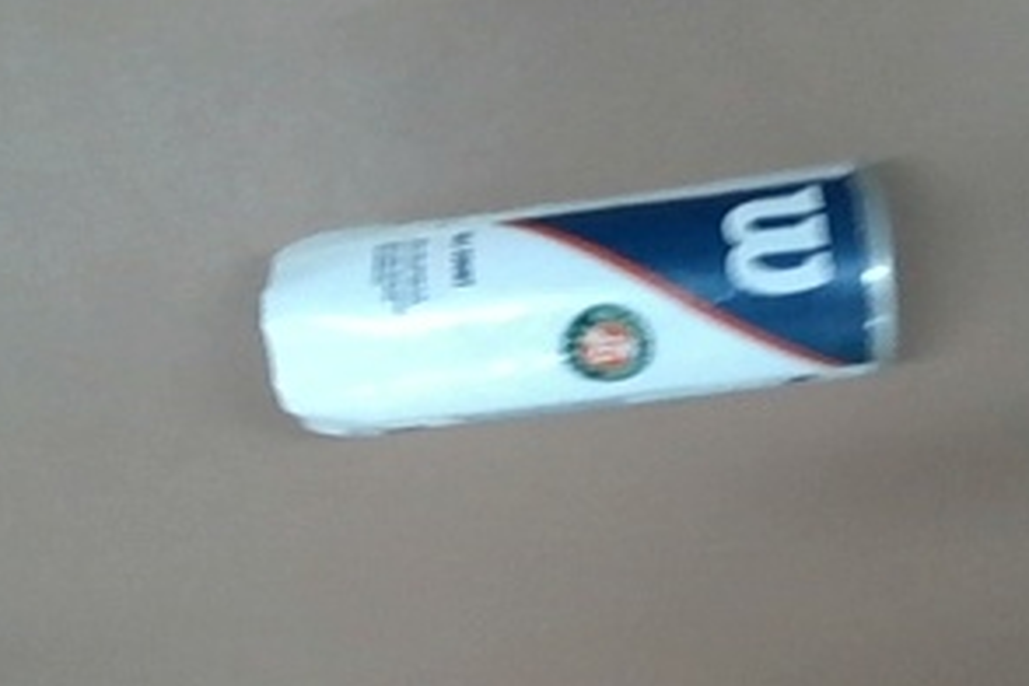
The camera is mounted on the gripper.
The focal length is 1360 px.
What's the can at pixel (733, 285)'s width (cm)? 7.0 centimeters
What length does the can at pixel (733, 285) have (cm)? 21.1 centimeters
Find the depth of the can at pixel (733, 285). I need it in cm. 44.6 centimeters
